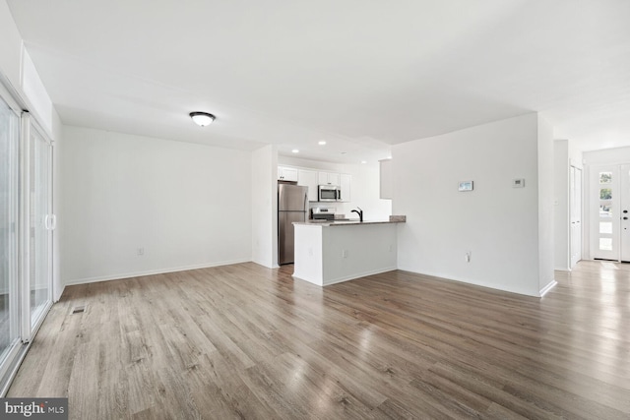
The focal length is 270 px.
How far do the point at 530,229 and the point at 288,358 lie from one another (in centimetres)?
360

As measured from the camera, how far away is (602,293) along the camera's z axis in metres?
3.72

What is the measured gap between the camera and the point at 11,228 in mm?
2168

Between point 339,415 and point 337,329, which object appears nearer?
point 339,415

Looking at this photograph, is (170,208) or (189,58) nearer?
(189,58)

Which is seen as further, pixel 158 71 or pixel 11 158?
pixel 158 71

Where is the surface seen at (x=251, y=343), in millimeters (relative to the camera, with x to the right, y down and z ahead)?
(-553, 1167, 2391)

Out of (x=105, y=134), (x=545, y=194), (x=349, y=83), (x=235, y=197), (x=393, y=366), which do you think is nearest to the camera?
(x=393, y=366)

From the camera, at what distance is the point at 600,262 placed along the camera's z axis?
5816 mm

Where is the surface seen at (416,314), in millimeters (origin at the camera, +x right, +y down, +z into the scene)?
(1129, 1156, 3039)

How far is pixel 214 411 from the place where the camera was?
1583mm

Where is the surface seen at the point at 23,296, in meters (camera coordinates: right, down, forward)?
(-2.42, 0.72, 2.28)

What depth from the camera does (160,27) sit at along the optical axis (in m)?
1.99

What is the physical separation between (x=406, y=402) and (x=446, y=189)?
3.75m

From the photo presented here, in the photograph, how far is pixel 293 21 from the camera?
1.94 m

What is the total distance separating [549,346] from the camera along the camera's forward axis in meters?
2.30

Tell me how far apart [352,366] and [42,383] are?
2.12 m

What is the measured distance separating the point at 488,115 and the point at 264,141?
12.1ft

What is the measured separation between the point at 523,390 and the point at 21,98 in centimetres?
410

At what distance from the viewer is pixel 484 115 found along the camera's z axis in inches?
148

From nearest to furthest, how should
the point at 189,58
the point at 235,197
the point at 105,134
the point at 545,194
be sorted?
the point at 189,58
the point at 545,194
the point at 105,134
the point at 235,197

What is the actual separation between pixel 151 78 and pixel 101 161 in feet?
8.97

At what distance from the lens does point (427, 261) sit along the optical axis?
492 cm
